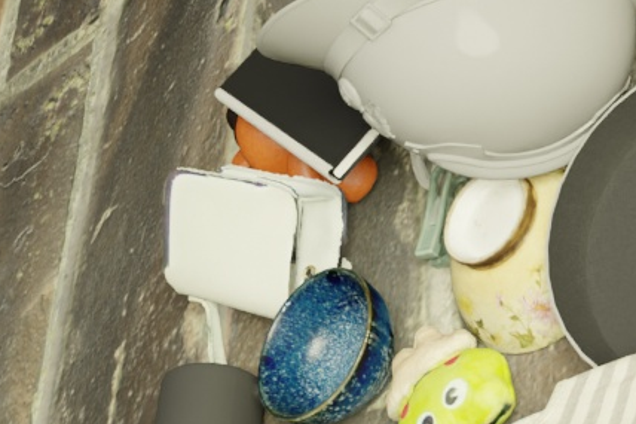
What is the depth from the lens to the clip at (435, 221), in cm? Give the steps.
Edge pixels: (449, 171), (424, 261)
Physical span across the view: about 6.8 cm
Span in the image = sqrt((449 - 424)^2 + (261 - 171)^2) = 93 px
Focal length: about 1360 px
Depth = focal length * physical span / span in the image = 1360 * 6.8 / 93 = 99.4 cm
